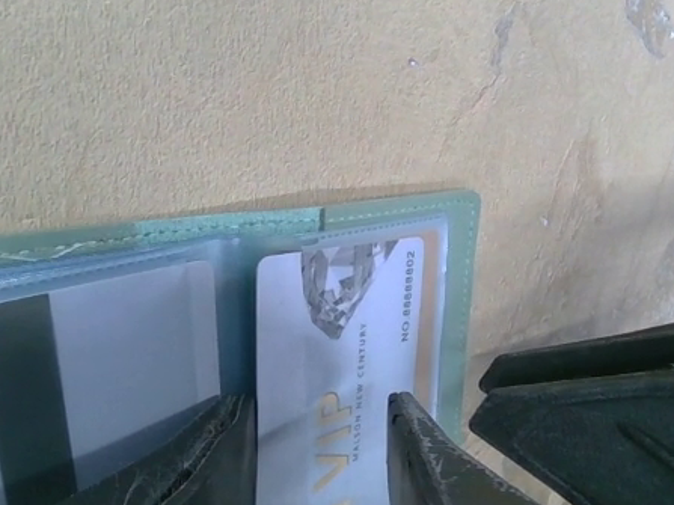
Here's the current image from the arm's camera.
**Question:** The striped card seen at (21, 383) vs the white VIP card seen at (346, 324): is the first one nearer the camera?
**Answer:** Yes

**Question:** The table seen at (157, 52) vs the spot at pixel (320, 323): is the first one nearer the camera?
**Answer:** Yes

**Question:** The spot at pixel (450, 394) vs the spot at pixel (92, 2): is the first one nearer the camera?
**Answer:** No

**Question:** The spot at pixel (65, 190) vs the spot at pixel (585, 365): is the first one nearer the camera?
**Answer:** Yes

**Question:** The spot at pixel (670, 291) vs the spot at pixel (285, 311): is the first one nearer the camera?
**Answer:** No

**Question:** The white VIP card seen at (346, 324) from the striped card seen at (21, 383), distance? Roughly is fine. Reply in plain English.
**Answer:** Approximately 74 millimetres.

